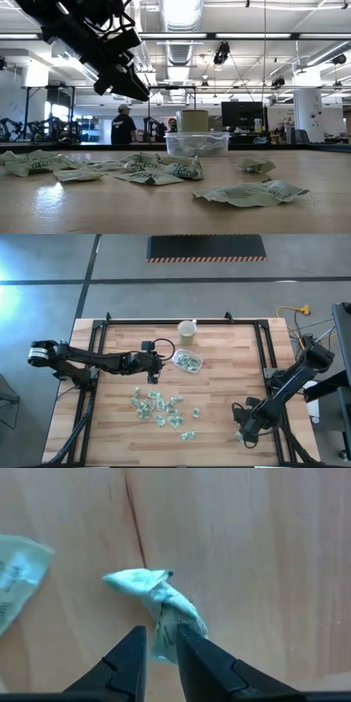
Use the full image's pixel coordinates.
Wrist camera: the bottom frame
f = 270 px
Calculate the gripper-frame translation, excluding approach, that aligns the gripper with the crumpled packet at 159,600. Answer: 0.1 inches left and 0.6 inches up to line up with the crumpled packet at 159,600.
